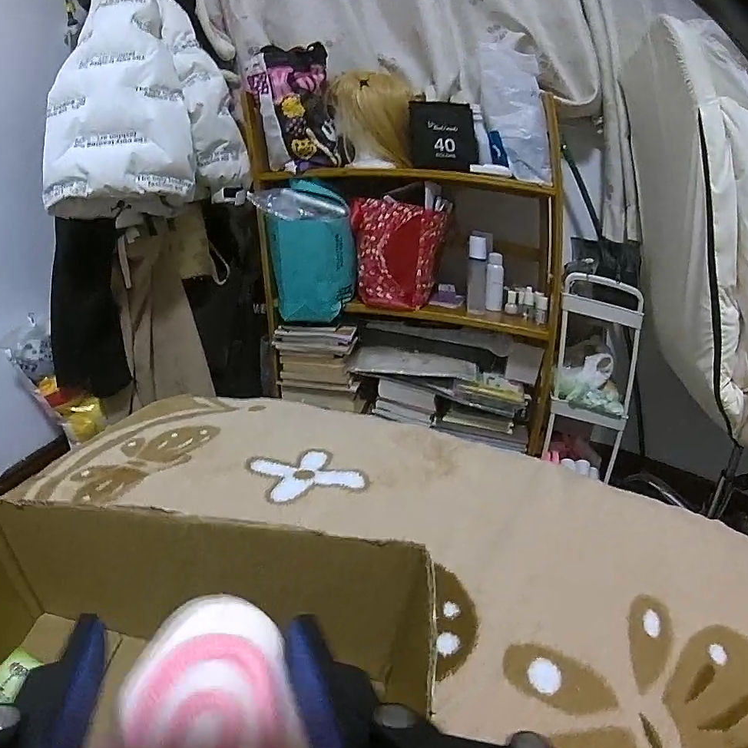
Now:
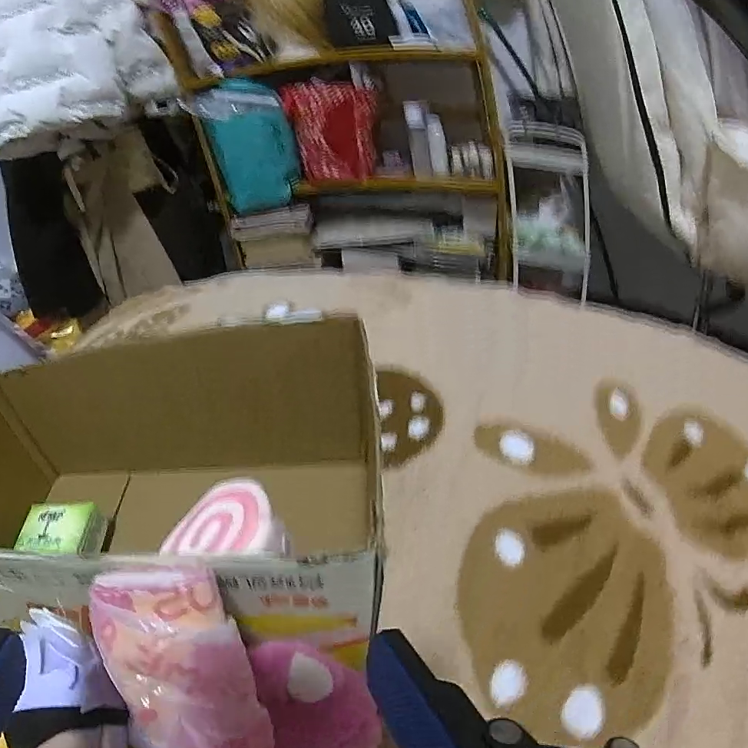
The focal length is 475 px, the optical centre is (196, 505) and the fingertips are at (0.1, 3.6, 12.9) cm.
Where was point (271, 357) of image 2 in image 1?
[310, 568]
